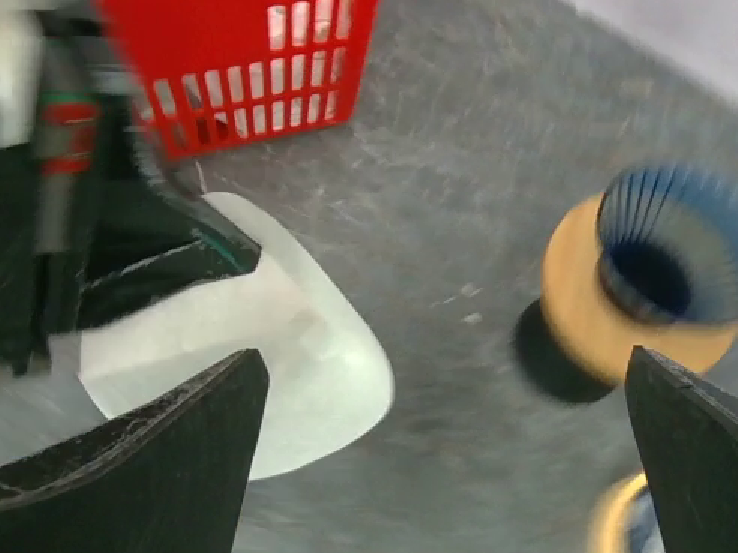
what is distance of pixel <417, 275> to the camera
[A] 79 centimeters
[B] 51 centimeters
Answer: [B]
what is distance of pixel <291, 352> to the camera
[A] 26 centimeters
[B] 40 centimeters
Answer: [A]
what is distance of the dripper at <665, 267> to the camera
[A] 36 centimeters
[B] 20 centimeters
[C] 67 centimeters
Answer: [A]
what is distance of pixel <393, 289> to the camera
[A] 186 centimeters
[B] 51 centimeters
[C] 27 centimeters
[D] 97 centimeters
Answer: [B]
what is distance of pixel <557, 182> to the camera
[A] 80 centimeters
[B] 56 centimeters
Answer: [B]
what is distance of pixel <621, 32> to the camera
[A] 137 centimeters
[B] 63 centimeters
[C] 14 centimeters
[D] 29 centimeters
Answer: [B]
